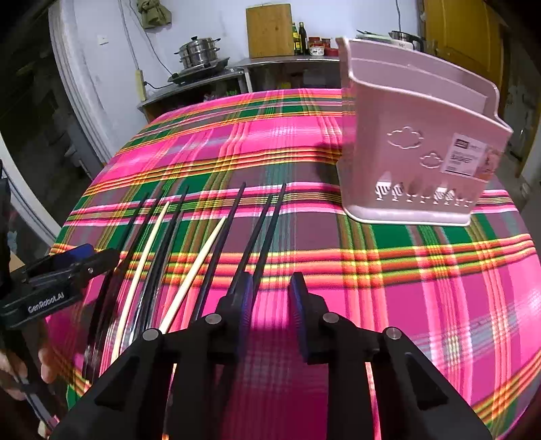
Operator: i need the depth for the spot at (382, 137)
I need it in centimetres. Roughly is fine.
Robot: Roughly 11 cm.
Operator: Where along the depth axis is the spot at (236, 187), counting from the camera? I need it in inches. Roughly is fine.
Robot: It's roughly 8 in from the lens.
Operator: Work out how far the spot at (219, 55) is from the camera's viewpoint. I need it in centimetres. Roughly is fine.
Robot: Maybe 113 cm.
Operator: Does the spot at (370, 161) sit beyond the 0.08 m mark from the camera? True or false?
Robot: True
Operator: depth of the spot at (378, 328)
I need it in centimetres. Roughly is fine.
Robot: 11 cm.
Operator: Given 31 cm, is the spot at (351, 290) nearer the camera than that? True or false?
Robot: True
